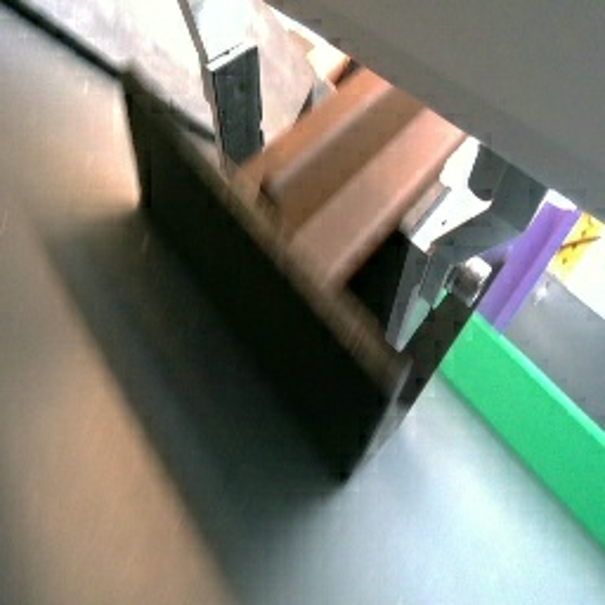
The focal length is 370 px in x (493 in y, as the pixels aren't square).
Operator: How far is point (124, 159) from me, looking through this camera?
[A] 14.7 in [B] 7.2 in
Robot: B
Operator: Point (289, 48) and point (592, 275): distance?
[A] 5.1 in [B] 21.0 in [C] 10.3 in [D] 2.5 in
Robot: B
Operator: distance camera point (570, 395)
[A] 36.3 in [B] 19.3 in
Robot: B
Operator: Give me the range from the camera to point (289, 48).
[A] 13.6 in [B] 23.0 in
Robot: B
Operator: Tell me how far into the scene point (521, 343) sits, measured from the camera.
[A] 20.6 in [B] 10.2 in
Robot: A
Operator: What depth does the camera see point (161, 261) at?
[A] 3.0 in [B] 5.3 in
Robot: B
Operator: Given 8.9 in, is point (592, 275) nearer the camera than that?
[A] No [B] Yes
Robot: A
